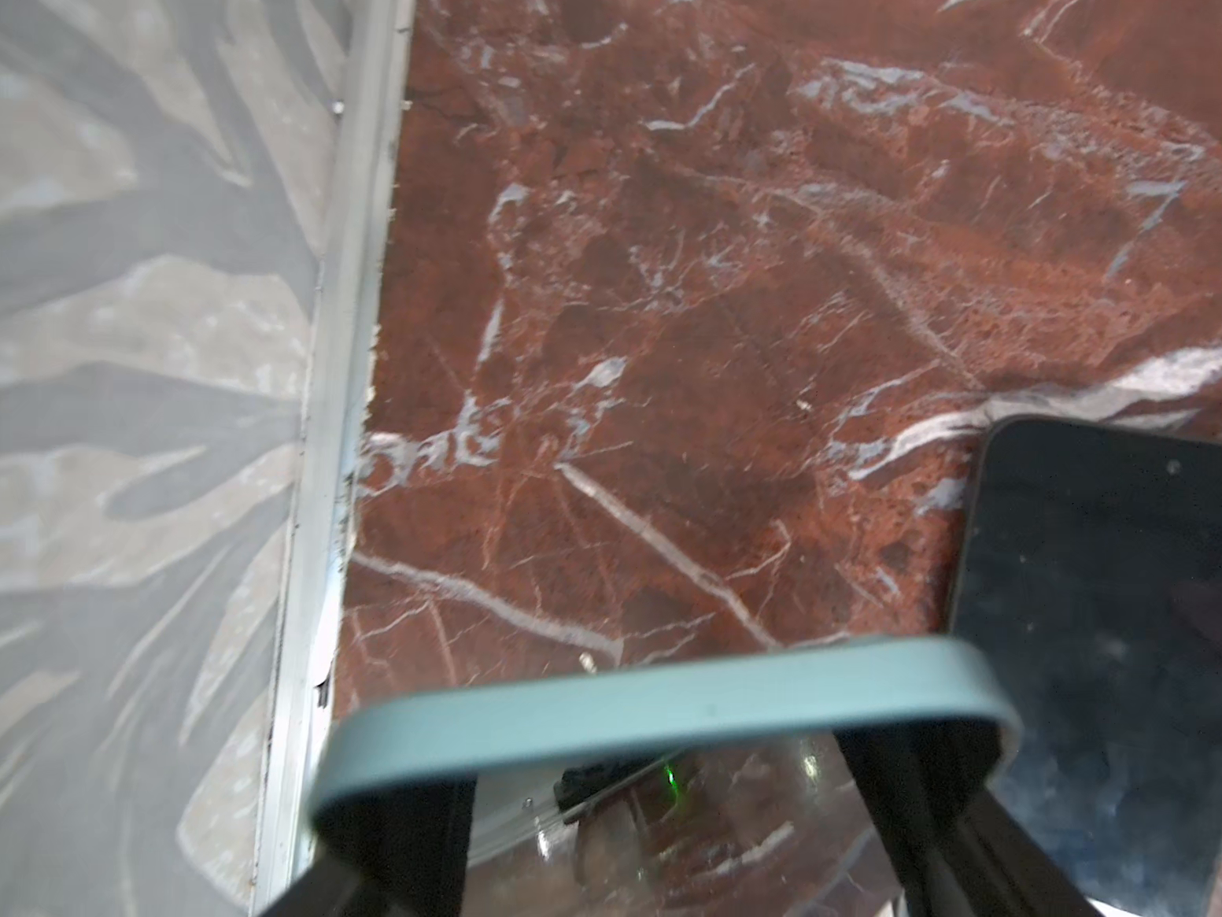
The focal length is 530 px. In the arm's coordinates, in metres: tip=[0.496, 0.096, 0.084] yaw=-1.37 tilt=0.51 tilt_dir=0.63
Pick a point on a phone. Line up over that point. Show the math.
Phone: pixel (1130, 534)
Where the gripper would land: (737, 618)
Offset right in the picture ~ 0.102 m
Offset up in the picture ~ 0.028 m
Picture right, in the arm's axes = (cos(yaw), sin(yaw)) = (cos(-1.37), sin(-1.37)) = (0.199, -0.980)
Picture up, in the arm's axes = (-sin(yaw), cos(yaw)) = (0.980, 0.199)
Move = offset right * picture right + offset up * picture up = 0.102 * (0.199, -0.980) + 0.028 * (0.980, 0.199) = (0.048, -0.094) m
Target = tip + move = (0.496, 0.096) + (0.048, -0.094) = (0.544, 0.002) m
Length of the move = sqrt(0.048**2 + (-0.094)**2) = 0.106 m
Lined up to begin with (within 0.02 m)? 0.106 >= 0.02, so no
